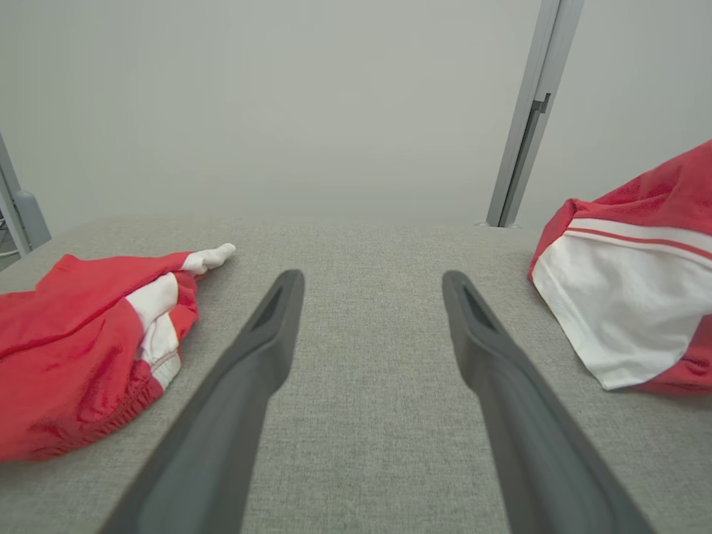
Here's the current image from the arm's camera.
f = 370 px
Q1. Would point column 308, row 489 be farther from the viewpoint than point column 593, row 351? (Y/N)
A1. N

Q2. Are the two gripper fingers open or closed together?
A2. Open, with a gap between them

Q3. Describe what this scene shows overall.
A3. Two gripper fingers reach over a grey, fabric-like surface with a red and white cloth item on either side. Behind the surface is a plain pale wall or panel with a metallic upright strip toward the right.

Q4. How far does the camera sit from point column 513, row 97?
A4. 61.6 cm

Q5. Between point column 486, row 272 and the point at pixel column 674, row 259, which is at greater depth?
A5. point column 486, row 272

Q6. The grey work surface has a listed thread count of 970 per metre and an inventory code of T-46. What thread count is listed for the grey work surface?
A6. 970 per metre

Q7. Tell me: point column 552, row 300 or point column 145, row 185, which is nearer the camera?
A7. point column 552, row 300

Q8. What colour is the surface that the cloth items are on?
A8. The surface is grey.

